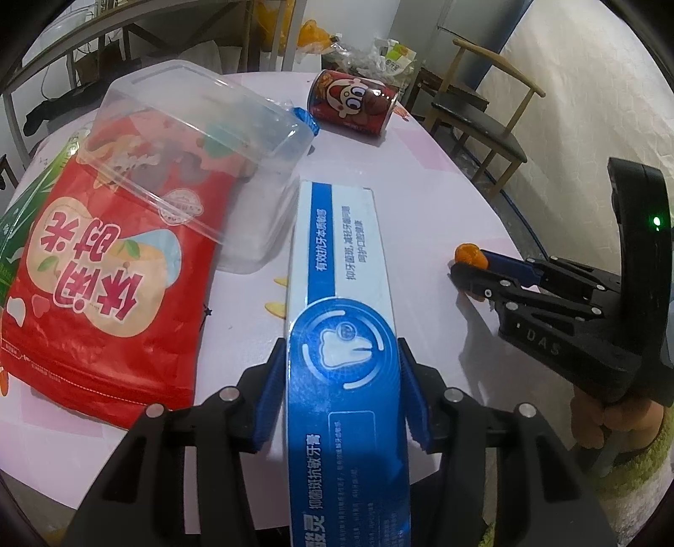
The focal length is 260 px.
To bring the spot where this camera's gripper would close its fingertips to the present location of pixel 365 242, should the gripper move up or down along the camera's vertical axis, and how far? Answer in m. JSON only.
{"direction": "up", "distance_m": 0.057}

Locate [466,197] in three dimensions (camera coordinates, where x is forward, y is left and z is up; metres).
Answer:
(0.249, -0.143, 0.095)

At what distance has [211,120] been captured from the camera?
0.345ft

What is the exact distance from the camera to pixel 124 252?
9.9 centimetres

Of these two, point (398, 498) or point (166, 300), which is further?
point (166, 300)

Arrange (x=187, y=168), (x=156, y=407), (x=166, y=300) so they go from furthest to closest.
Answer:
(x=187, y=168), (x=166, y=300), (x=156, y=407)

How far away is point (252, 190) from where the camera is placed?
0.539 ft

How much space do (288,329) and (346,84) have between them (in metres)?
0.260

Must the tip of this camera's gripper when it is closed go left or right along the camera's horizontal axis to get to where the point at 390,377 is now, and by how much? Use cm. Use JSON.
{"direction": "right", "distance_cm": 2.2}

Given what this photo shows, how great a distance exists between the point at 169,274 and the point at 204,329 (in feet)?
0.113

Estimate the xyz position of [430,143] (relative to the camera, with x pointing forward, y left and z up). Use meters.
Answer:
(0.302, -0.129, 0.194)

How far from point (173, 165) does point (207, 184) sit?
28mm

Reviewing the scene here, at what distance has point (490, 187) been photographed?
1.251m

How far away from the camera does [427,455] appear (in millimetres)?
113

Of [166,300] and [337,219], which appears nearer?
[166,300]

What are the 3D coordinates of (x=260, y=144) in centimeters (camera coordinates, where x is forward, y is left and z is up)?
(11.7, 4.0, 7.3)

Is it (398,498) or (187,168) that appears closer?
(398,498)

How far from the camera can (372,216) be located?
0.475ft

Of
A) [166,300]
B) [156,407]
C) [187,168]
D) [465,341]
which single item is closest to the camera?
[156,407]

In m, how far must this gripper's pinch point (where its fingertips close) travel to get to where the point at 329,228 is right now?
0.064

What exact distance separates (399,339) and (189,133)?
17.4cm

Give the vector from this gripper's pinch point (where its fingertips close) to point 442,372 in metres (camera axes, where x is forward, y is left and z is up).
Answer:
(0.010, -0.064, -0.018)

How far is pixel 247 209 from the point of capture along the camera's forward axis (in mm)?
158

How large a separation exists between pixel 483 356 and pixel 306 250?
0.446 feet

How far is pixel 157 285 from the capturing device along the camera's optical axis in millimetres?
105

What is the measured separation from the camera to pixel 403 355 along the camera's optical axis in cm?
10.4

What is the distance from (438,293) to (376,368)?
3.71 inches
